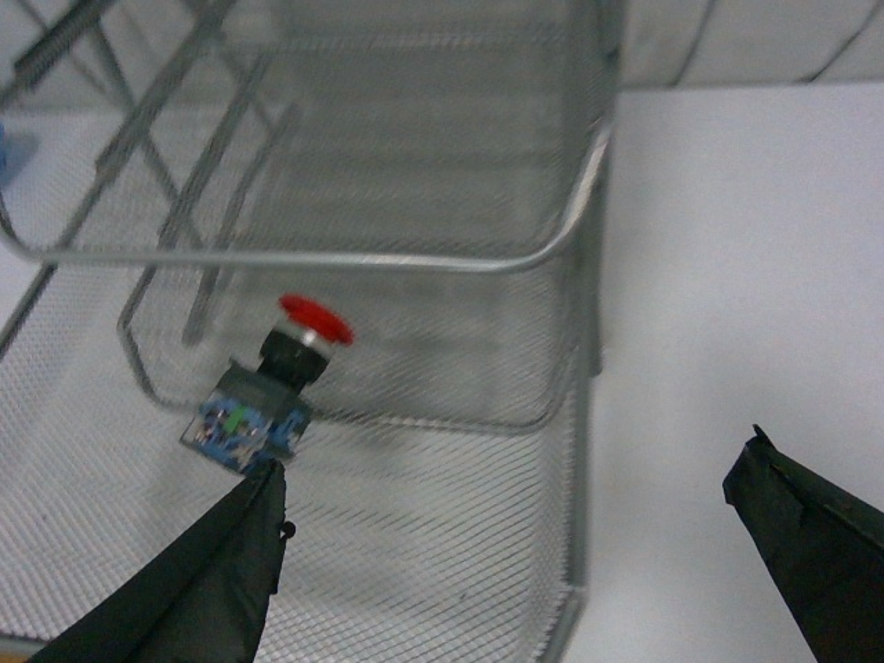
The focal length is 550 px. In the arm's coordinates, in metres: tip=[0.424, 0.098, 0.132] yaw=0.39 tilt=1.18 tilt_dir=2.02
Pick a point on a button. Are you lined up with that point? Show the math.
Button: pixel (270, 388)
Going straight down, the gripper lands at: (509, 646)
Gap right in the image ≈ -0.093 m
Gap up in the image ≈ 0.079 m
Image right, in the arm's axes = (cos(yaw), sin(yaw)) = (cos(0.39), sin(0.39)) = (0.925, 0.380)
Image up, in the arm's axes = (-sin(yaw), cos(yaw)) = (-0.380, 0.925)
Move = gap right · image right + gap up · image up = -0.093 · (0.925, 0.380) + 0.079 · (-0.380, 0.925) = (-0.116, 0.038) m
New position = tip + move = (0.424, 0.098) + (-0.116, 0.038) = (0.308, 0.136) m
Distance to move = √((-0.116)² + 0.038²) = 0.122 m
Lined up (within 0.02 m)? 0.122 ≥ 0.02, so no
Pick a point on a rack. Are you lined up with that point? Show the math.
Rack: pixel (415, 263)
Going straight down, the gripper lands at: (509, 646)
Gap right in the image ≈ -0.025 m
Gap up in the image ≈ 0.103 m
Image right, in the arm's axes = (cos(yaw), sin(yaw)) = (cos(0.39), sin(0.39)) = (0.925, 0.380)
Image up, in the arm's axes = (-sin(yaw), cos(yaw)) = (-0.380, 0.925)
Move = gap right · image right + gap up · image up = -0.025 · (0.925, 0.380) + 0.103 · (-0.380, 0.925) = (-0.062, 0.086) m
New position = tip + move = (0.424, 0.098) + (-0.062, 0.086) = (0.362, 0.184) m
Distance to move = √((-0.062)² + 0.086²) = 0.106 m
Lined up (within 0.02 m)? 0.106 ≥ 0.02, so no
